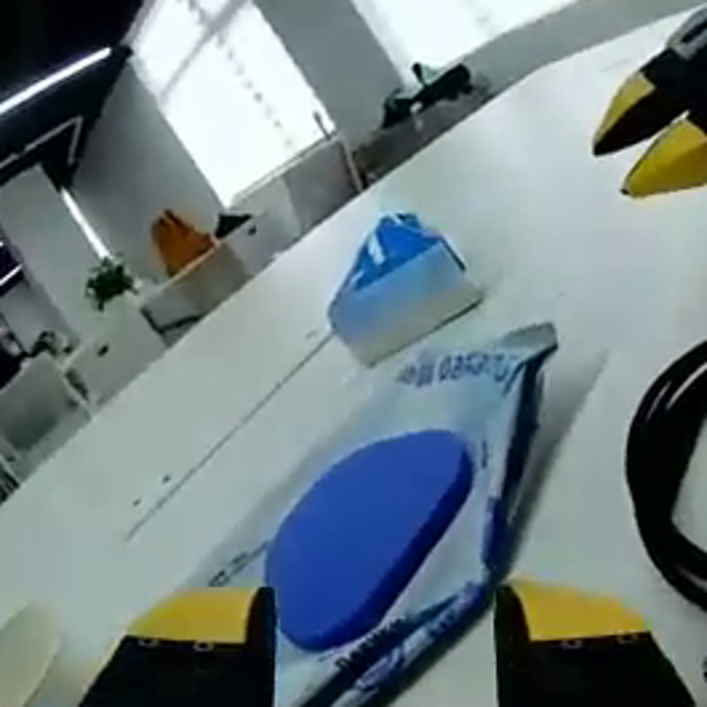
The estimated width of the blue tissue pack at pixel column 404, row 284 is 10.4 centimetres.
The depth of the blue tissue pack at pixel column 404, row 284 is 39.7 centimetres.
